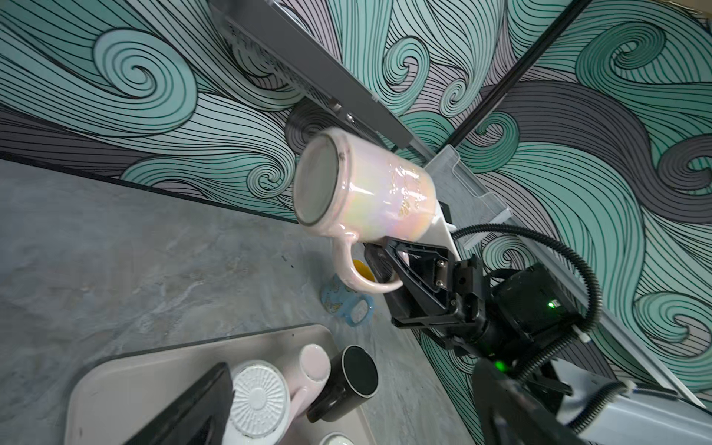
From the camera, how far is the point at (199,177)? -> 569 millimeters
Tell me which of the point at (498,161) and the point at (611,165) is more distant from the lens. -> the point at (498,161)
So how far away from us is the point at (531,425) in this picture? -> 63 millimeters
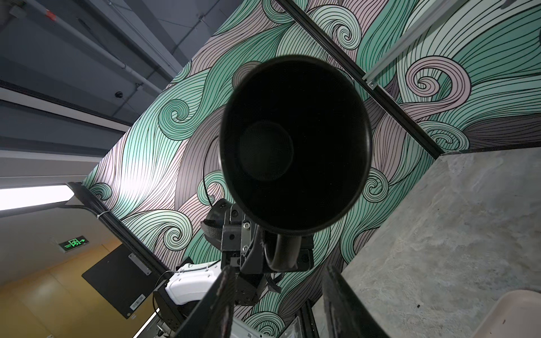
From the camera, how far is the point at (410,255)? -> 514 millimeters
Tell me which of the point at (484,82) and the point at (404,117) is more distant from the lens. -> the point at (404,117)
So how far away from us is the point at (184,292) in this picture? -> 407 millimeters
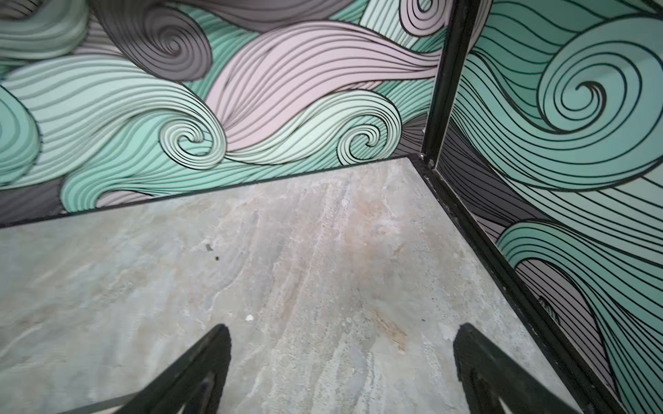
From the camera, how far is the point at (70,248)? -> 378 millimeters
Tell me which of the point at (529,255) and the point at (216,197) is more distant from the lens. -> the point at (216,197)
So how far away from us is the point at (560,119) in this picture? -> 273 millimeters
